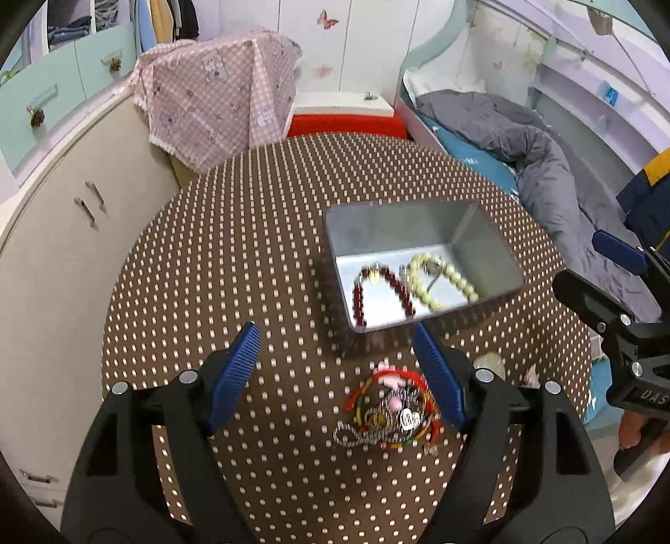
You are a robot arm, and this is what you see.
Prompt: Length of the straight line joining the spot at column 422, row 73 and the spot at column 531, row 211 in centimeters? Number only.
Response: 117.4

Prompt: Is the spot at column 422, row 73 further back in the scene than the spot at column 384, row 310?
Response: yes

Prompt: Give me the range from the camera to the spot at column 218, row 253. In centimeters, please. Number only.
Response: 23.6

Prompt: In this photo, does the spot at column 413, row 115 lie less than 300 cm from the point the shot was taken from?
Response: yes

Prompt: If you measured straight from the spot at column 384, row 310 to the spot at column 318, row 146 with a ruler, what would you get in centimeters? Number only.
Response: 26.3

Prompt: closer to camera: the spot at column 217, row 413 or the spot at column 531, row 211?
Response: spot at column 217, row 413

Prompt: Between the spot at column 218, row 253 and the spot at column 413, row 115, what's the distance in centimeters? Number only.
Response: 141.4

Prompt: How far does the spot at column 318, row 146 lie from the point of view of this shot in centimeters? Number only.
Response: 35.8

